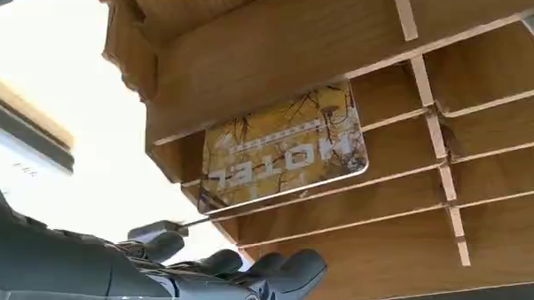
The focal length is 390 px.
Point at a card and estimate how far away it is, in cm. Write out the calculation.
Pixel: (285, 146)
Edge pixels: (202, 168), (358, 125)
Size in the image = sqrt((358 - 202)**2 + (168 - 125)**2) = 162 px
Real size ~ 5.3 cm
Depth = focal length * real size / size in the image = 390 * 5.3 / 162 = 12.8 cm
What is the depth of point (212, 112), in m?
0.145
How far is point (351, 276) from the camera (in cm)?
21.7
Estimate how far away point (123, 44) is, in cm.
16.0
